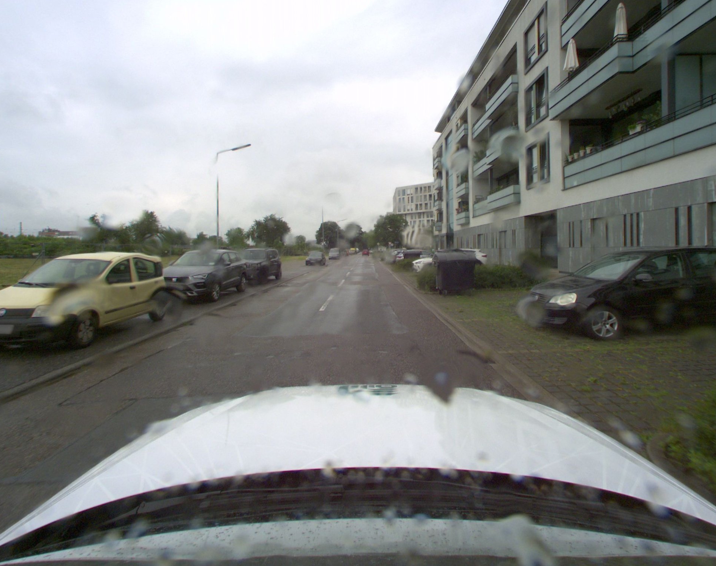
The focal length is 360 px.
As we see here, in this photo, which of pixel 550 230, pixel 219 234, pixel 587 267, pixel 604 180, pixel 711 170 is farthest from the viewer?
pixel 219 234

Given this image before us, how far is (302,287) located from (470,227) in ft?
74.3

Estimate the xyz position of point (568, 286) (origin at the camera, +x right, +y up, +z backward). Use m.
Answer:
(3.80, -0.05, -6.49)

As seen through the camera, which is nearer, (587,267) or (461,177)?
(587,267)

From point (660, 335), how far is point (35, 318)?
33.7ft

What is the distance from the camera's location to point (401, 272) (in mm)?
25745

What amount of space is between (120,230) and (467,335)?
77.4 metres

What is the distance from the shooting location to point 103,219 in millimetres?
67277

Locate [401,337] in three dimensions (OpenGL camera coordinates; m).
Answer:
(0.79, -0.95, -6.61)

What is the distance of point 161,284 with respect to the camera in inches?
331

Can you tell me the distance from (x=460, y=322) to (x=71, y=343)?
7.25m

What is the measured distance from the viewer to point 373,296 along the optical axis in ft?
41.4

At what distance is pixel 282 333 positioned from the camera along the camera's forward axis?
717 centimetres

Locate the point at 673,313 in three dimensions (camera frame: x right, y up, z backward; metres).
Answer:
(5.14, -0.48, -5.88)

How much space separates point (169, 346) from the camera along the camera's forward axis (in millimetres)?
6593

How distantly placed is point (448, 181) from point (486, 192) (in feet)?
38.5

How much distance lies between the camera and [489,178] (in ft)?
93.6

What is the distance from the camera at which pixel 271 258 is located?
18.0m

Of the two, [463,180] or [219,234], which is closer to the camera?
[219,234]

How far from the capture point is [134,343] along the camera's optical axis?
6698mm

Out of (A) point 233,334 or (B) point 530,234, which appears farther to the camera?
(B) point 530,234

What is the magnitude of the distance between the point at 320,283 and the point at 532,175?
14.2m

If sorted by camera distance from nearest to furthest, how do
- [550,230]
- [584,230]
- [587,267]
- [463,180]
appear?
1. [587,267]
2. [584,230]
3. [550,230]
4. [463,180]
